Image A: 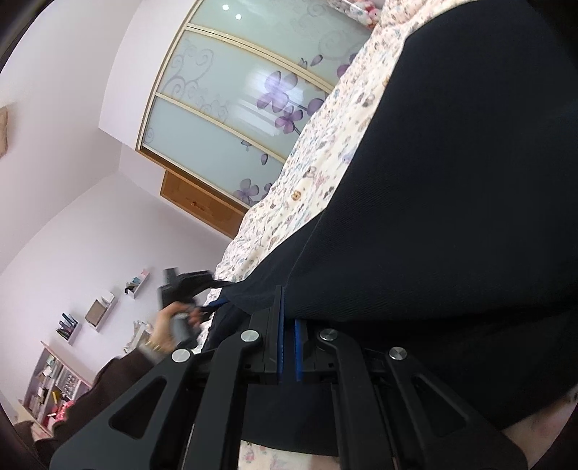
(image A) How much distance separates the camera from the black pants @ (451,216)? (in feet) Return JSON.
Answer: {"estimate_ft": 0.3}
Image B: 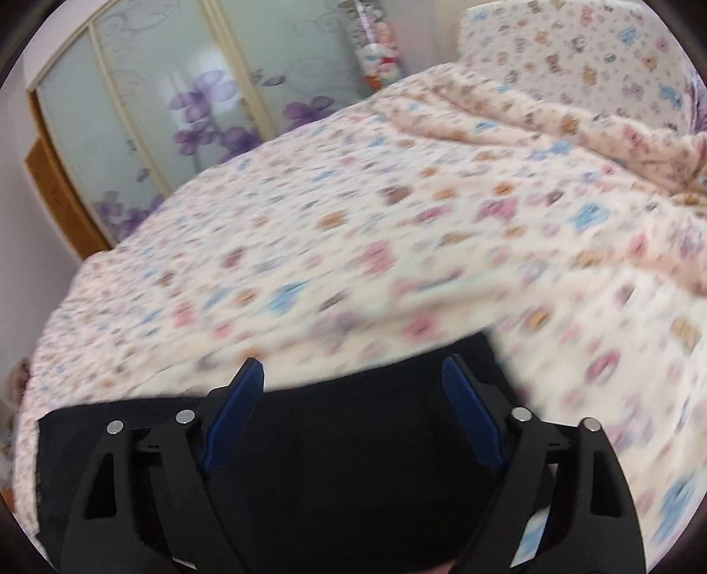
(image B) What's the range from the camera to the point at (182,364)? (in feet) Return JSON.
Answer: {"estimate_ft": 0.8}
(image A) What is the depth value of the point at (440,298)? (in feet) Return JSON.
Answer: {"estimate_ft": 0.3}
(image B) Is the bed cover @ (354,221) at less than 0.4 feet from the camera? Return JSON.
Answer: {"estimate": false}
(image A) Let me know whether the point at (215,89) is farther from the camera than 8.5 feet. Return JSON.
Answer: {"estimate": false}
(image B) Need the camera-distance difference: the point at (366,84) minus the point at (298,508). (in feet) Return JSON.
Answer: {"estimate_ft": 4.5}
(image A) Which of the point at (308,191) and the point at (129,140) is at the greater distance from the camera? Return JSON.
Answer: {"estimate": "point at (129,140)"}
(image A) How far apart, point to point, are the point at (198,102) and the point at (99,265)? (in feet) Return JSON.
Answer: {"estimate_ft": 7.4}
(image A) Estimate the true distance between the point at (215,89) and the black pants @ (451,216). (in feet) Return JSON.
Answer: {"estimate_ft": 7.8}
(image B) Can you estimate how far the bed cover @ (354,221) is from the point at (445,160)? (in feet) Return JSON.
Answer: {"estimate_ft": 0.6}
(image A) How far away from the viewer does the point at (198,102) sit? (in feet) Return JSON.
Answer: {"estimate_ft": 6.2}
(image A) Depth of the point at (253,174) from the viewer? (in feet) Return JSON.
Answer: {"estimate_ft": 7.7}
